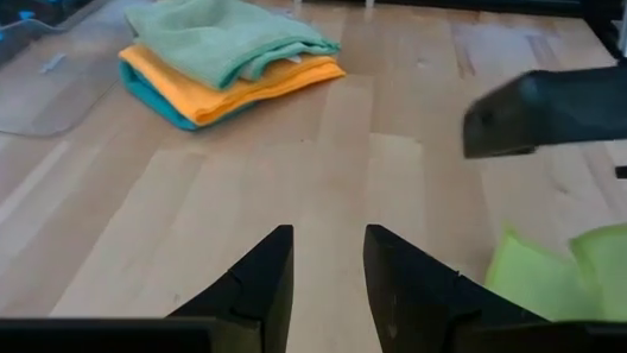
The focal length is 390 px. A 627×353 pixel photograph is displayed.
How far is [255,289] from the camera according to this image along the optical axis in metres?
0.067

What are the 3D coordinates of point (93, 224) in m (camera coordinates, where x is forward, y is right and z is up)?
(0.281, -0.167, -0.036)

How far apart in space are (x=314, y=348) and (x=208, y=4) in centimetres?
36.4

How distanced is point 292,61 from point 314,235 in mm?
200

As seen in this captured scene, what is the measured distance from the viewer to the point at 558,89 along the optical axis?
109 mm

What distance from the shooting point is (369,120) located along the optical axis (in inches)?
14.85

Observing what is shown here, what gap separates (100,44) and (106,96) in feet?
0.404

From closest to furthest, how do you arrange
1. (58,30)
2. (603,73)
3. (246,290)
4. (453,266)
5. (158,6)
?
(246,290), (603,73), (453,266), (158,6), (58,30)

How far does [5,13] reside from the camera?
49.0 cm

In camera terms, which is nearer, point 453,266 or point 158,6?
point 453,266

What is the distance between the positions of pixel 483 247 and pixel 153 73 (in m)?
0.325

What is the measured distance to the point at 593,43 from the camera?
0.500m

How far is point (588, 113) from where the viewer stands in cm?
10.7

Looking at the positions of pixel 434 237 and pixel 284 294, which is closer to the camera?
pixel 284 294

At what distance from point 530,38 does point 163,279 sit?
0.520 m

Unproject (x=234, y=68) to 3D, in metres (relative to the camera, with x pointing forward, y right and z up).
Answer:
(0.346, -0.072, 0.098)

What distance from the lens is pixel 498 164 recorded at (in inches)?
13.39

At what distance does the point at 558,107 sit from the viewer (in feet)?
0.356

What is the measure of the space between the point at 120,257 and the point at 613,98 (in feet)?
0.911

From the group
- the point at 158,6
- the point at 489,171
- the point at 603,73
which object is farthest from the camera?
the point at 158,6

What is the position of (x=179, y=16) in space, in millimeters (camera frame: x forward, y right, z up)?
(385, -136, 163)

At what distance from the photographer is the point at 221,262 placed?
0.863ft

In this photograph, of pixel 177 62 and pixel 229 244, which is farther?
pixel 177 62
